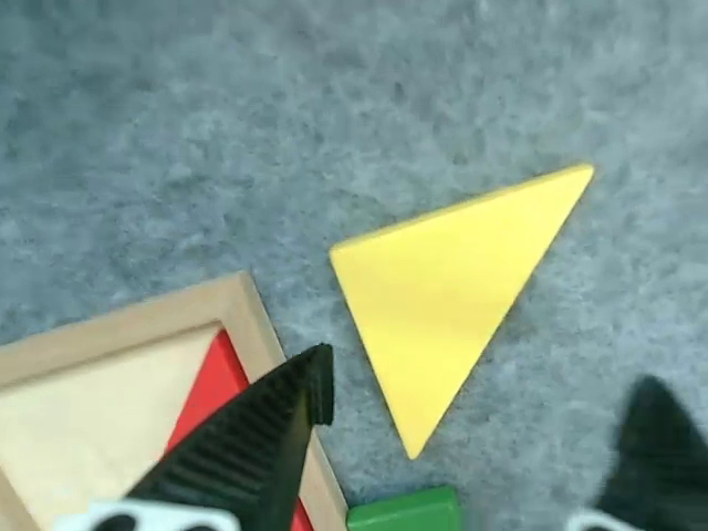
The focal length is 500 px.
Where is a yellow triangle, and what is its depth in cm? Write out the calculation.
Pixel: (455, 287)
Edges: (374, 232), (506, 315)
Apparent size = √((506 − 374)² + (315 − 232)²) = 156 px
Physical size ≈ 4.2 cm
Depth = focal length × physical size ÷ apparent size = 500 × 4.2 ÷ 156 = 13.5 cm
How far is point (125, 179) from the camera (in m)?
0.139
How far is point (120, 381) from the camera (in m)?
0.155
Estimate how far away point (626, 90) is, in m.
0.121
